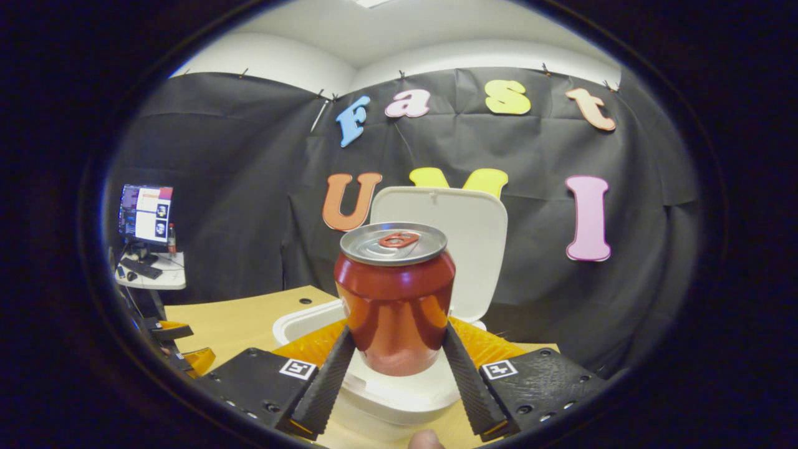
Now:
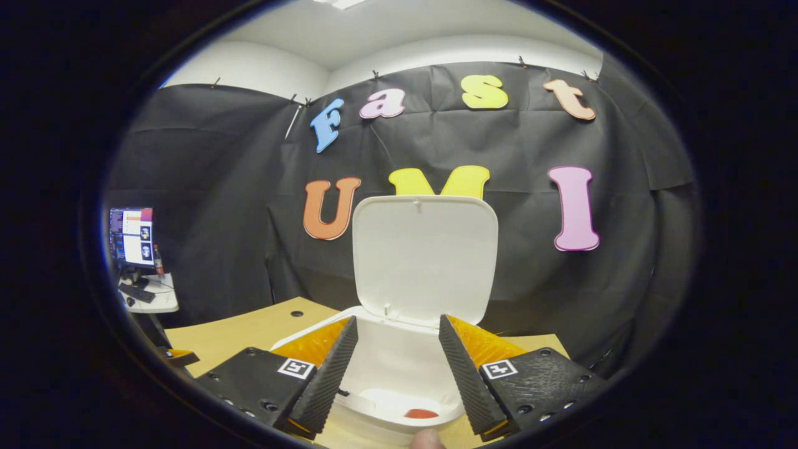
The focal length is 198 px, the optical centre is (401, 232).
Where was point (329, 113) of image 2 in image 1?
[355, 110]
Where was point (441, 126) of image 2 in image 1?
[464, 129]
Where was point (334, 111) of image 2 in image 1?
[360, 108]
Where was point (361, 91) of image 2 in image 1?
[387, 90]
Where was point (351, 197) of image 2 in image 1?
[372, 192]
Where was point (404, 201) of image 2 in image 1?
[420, 193]
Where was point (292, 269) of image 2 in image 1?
[306, 257]
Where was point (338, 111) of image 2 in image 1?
[364, 108]
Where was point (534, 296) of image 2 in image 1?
[540, 303]
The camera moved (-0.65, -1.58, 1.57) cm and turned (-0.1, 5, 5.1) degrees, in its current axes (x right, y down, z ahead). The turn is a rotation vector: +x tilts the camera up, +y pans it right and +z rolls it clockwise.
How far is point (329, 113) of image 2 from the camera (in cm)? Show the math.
Same point in image 1: (355, 110)
Lens distortion: too large to triangulate
Estimated depth ≈ 87.9 cm
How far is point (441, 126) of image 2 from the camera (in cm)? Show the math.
Same point in image 1: (464, 129)
Lens distortion: too large to triangulate
Estimated depth ≈ 65.0 cm
